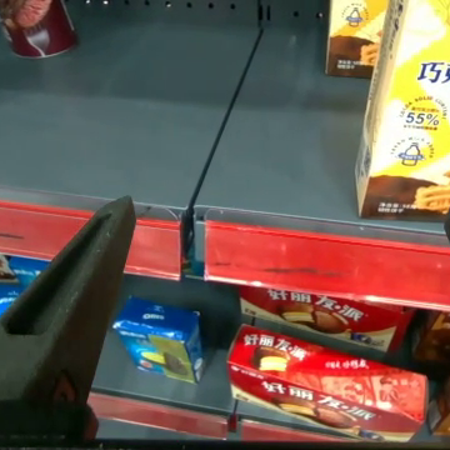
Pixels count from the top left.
What would a ruler say the red pack at [356, 395] is, lengthwise?

24.1 centimeters.

